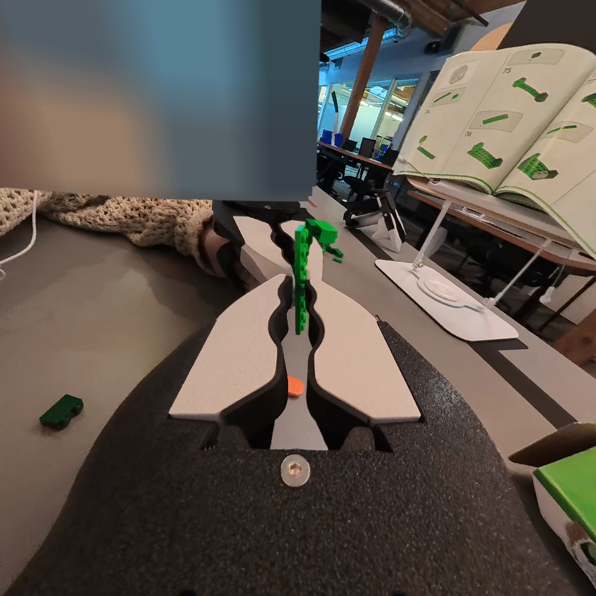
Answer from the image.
[request] Compute the depth of the open instruction booklet near 503,122 in camera coordinates. Use meters.
[reply] 0.327 m
[request] How far from the spot at pixel 20,431 is the open instruction booklet near 503,122? Use meters.
[reply] 0.550 m
[request] what is distance of the spot at pixel 437,306 to the camera
Use meters.
[reply] 0.401 m
[request] Find out if the spot at pixel 475,27 is farther than 2 m from the camera
(Y/N)
[reply] Y
[request] Could you estimate how far the spot at pixel 521,280 is from the camera? Use meters.
[reply] 1.982 m
